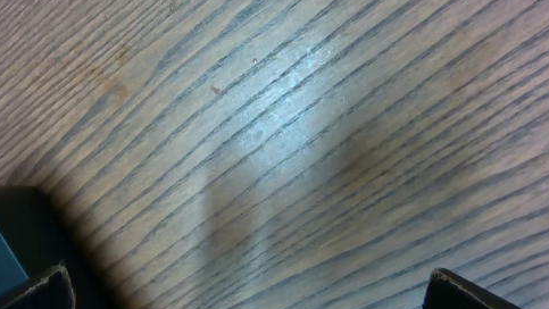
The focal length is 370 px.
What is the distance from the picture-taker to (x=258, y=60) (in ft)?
0.543

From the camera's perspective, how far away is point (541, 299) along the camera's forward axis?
158 mm

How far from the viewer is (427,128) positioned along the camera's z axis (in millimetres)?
158

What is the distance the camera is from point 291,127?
0.544 feet

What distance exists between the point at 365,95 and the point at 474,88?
0.140ft

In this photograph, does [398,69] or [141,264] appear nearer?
[398,69]

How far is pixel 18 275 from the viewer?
0.189 metres

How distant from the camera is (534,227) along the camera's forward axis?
0.156 metres

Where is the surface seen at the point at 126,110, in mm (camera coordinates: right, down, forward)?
(-73, -22, 176)

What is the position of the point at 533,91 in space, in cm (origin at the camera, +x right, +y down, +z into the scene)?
(10.2, -2.5, 15.2)

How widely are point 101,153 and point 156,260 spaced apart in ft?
0.198

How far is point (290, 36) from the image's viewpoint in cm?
16.3

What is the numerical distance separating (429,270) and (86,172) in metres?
0.168

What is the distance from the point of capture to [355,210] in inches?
6.49

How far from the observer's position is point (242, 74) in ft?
0.548

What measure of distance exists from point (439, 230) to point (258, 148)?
8.5 centimetres

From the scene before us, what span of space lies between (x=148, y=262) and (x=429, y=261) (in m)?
0.131

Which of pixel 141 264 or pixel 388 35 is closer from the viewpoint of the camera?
pixel 388 35

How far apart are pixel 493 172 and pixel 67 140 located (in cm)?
19.8

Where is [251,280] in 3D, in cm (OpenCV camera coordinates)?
(-1.1, 5.9, 17.4)
